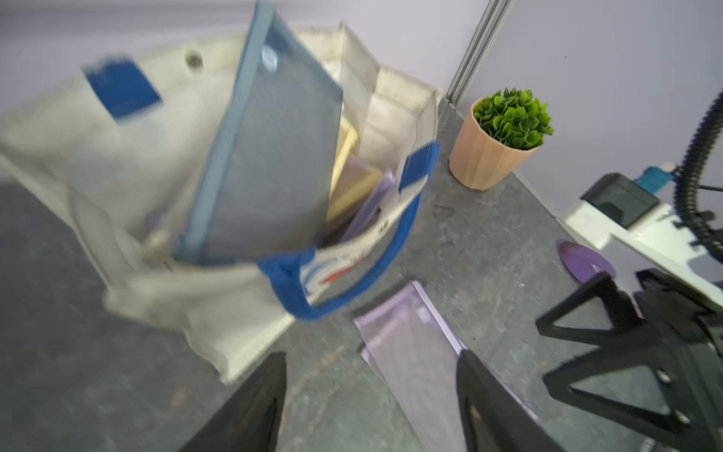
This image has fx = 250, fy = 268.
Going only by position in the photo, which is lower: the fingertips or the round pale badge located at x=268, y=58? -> the fingertips
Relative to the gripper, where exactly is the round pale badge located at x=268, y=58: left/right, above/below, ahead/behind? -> 8.5cm left; 10.9cm up; 20.3cm forward
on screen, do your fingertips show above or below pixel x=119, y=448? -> above
